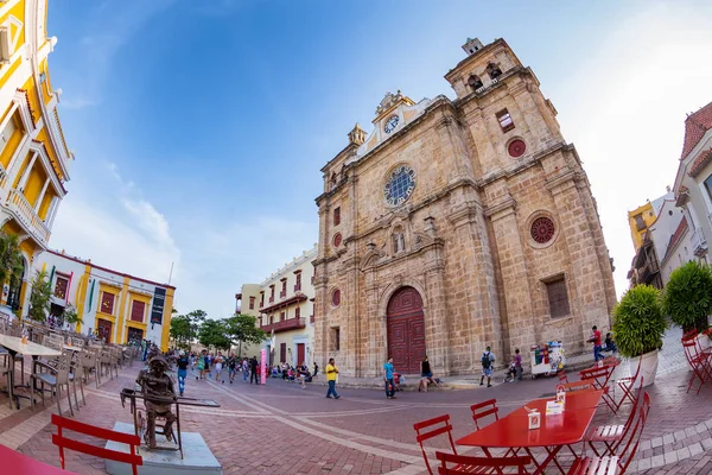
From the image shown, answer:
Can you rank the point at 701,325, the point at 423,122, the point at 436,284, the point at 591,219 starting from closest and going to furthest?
the point at 701,325
the point at 591,219
the point at 436,284
the point at 423,122

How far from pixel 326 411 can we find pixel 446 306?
352 inches

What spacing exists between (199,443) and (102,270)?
115 ft

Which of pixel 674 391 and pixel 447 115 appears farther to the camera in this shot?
pixel 447 115

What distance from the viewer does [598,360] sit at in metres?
11.2

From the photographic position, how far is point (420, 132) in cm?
2092

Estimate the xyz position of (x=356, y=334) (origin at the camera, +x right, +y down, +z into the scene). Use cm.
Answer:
(3, 557, 2023)

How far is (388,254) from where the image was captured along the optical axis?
65.4 ft

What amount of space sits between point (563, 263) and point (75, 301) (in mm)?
36437

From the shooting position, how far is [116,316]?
33000 millimetres

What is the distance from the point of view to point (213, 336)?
37.1 metres

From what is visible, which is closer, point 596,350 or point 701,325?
point 701,325

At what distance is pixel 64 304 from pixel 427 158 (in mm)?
31156

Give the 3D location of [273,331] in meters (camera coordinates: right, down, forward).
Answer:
(-8.33, 9.53, 35.47)

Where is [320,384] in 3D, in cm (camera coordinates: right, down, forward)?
(-199, 834, 1997)

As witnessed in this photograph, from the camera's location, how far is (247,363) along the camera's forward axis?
27656mm

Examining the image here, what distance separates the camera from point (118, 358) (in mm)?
15711

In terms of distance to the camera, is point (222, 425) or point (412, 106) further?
point (412, 106)

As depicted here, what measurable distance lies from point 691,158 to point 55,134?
1065 inches

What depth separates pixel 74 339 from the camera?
14.2 m

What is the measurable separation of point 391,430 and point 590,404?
4.15 meters

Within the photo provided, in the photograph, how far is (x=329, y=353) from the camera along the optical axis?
2217cm

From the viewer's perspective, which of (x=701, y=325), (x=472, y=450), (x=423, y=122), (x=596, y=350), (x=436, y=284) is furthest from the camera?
(x=423, y=122)
